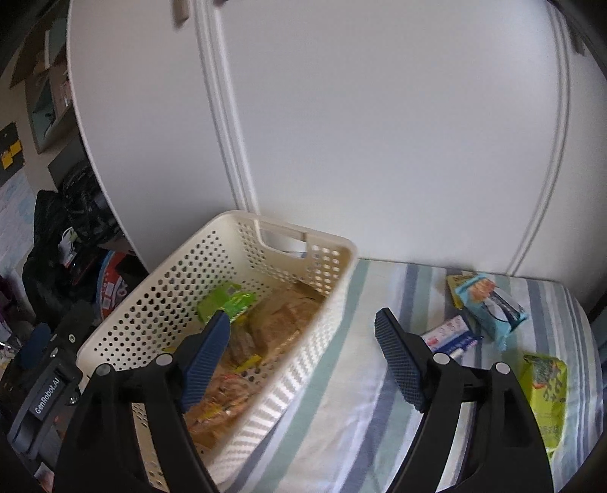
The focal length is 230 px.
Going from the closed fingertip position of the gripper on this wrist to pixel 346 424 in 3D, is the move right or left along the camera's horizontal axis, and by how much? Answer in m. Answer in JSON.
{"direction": "right", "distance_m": 0.042}

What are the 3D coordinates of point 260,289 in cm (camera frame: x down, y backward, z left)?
(5.5, -32.3, 5.8)

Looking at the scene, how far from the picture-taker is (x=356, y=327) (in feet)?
0.863

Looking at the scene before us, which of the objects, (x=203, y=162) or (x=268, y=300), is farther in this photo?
(x=203, y=162)

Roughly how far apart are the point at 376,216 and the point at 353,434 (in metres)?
0.257

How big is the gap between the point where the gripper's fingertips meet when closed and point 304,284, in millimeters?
141

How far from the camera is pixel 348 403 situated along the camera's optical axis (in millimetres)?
197

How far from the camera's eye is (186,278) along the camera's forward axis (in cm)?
26.1

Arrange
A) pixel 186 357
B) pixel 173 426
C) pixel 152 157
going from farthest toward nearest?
pixel 152 157 > pixel 186 357 > pixel 173 426

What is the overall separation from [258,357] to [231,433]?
0.357 feet

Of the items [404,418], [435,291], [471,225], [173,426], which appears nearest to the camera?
[173,426]

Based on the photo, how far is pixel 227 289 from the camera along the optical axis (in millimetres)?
279

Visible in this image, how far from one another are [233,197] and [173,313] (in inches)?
7.35

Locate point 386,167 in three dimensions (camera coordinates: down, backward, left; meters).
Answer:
(-0.094, -0.244, -0.097)

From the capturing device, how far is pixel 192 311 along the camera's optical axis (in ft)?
0.923

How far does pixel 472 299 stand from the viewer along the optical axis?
23.3 cm

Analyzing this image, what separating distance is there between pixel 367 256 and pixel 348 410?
218 mm

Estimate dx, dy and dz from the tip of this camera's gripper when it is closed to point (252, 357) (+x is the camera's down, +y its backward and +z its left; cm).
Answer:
(7.1, -8.5, 5.1)

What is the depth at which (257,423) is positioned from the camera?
0.146 meters

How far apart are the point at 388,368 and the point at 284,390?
0.118m

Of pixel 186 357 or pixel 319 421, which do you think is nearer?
pixel 186 357

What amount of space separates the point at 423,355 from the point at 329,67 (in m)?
0.253

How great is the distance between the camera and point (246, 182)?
309mm

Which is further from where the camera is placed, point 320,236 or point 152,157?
point 152,157

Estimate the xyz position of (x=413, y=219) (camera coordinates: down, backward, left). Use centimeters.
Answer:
(-4.0, -27.7, -14.3)

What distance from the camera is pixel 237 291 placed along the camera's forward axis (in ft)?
0.871

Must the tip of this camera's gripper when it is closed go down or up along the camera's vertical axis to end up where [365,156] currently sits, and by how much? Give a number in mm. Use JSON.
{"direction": "up", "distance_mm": 142}
